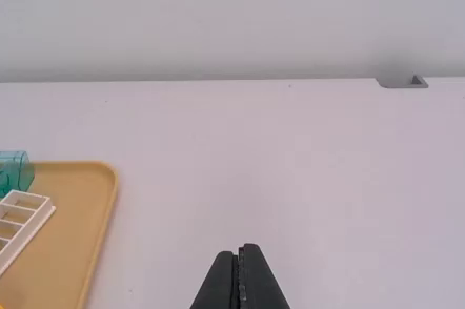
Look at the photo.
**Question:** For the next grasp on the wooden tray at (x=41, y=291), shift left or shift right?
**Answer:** left

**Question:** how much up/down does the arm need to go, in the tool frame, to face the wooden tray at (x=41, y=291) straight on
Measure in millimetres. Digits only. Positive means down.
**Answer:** 165

